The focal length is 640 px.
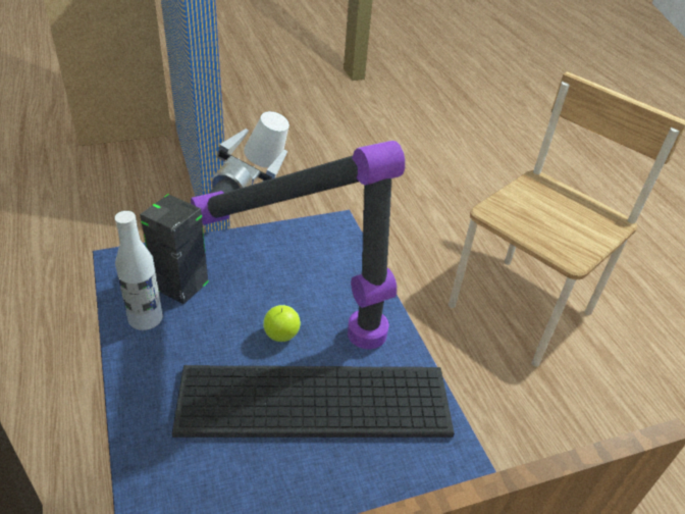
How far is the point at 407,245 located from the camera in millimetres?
2741

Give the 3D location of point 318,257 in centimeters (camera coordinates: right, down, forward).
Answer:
(-4.9, 0.1, 129.3)

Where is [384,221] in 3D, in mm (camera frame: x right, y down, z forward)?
(65, -54, 974)

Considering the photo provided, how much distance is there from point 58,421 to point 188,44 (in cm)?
129.5

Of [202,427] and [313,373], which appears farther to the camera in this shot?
[313,373]

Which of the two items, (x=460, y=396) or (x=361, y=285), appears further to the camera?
(x=460, y=396)

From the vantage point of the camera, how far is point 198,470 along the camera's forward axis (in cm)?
92.8

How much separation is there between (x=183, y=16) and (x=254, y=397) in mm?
1542

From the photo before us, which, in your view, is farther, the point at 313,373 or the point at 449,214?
the point at 449,214

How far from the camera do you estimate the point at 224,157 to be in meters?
1.311

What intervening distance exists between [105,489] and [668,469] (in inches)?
67.76

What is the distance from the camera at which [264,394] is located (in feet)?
3.333

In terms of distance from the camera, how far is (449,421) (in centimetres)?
100.6

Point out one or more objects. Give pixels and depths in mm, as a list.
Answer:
- keyboard (312, 402): 1011 mm
- box (175, 247): 1076 mm
- cup (267, 140): 1363 mm
- bottle (137, 275): 1033 mm

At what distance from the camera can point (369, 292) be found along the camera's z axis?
1.033 meters

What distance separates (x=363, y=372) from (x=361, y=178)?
33.3cm

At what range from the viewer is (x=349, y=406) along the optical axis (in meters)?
1.012

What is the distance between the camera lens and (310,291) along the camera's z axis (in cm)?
122.0
